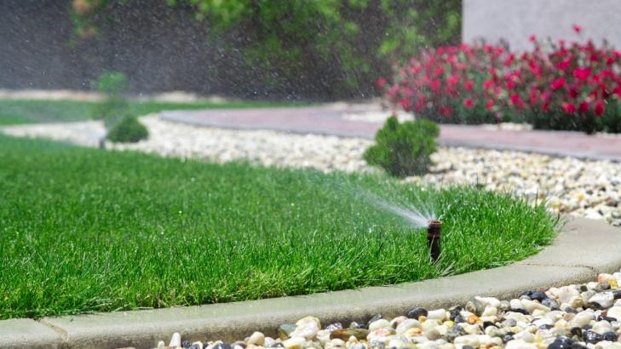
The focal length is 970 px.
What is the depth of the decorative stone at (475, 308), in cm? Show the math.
Edges: (467, 302), (484, 311)
Actual size ≈ 6.2 cm
Size in the image = √((484 - 467)² + (311 - 302)²) = 19 px
Distance from the camera = focal length · actual size / size in the image = 970 · 6.2 / 19 = 316.5 cm
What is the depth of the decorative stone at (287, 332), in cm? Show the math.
Edges: (277, 329), (295, 329)
Actual size ≈ 5.2 cm
Size in the image = 295 - 277 = 18 px
Distance from the camera = focal length · actual size / size in the image = 970 · 5.2 / 18 = 280.2 cm
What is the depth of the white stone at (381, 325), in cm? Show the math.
Edges: (368, 329), (391, 324)
Actual size ≈ 7.1 cm
Size in the image = √((391 - 368)² + (329 - 324)²) = 24 px
Distance from the camera = focal length · actual size / size in the image = 970 · 7.1 / 24 = 287.0 cm
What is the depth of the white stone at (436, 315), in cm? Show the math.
Edges: (427, 315), (447, 315)
Actual size ≈ 6.6 cm
Size in the image = 447 - 427 = 20 px
Distance from the camera = focal length · actual size / size in the image = 970 · 6.6 / 20 = 320.1 cm
